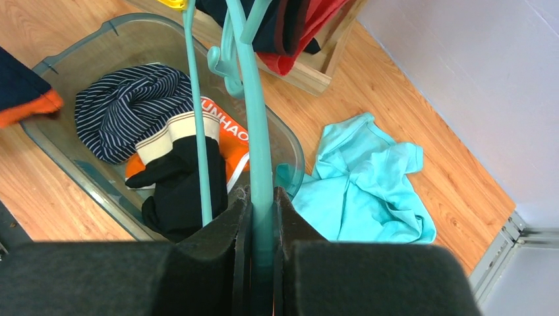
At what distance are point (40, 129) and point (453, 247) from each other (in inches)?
27.38

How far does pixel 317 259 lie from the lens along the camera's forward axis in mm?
32

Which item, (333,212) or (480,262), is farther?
(480,262)

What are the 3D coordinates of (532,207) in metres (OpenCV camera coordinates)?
(0.535, 0.106, 0.587)

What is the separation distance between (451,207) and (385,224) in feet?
0.63

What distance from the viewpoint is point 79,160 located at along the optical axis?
369mm

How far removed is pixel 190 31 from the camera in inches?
10.95

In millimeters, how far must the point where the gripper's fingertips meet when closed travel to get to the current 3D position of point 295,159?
279

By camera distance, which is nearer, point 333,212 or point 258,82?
point 258,82

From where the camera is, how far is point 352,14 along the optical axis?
0.47m

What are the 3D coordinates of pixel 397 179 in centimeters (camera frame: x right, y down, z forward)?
(20.0, 3.8, 46.8)

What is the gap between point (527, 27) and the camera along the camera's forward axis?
419 mm

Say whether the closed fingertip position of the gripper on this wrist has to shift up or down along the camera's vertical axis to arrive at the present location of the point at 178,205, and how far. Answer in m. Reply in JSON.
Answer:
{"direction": "down", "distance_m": 0.042}

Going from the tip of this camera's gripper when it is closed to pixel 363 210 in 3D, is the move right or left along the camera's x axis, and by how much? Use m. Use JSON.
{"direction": "right", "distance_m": 0.151}

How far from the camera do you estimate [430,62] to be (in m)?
0.56

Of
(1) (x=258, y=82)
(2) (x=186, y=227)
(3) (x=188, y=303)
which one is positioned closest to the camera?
(3) (x=188, y=303)

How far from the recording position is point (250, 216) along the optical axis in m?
0.10

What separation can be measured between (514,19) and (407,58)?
0.621ft

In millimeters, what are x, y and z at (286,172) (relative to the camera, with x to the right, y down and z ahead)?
(16, 27, 479)

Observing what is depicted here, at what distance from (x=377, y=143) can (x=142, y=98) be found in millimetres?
414

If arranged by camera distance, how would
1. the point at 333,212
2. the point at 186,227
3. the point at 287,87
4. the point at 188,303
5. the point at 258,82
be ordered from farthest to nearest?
the point at 287,87, the point at 333,212, the point at 186,227, the point at 258,82, the point at 188,303

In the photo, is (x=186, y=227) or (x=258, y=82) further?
(x=186, y=227)

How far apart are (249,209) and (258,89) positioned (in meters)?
0.06

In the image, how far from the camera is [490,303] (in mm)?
568

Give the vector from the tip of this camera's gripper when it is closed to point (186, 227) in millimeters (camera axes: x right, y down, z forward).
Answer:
(-113, 74, 222)

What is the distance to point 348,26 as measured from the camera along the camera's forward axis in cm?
53.5

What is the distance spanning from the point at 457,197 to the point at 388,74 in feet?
0.96
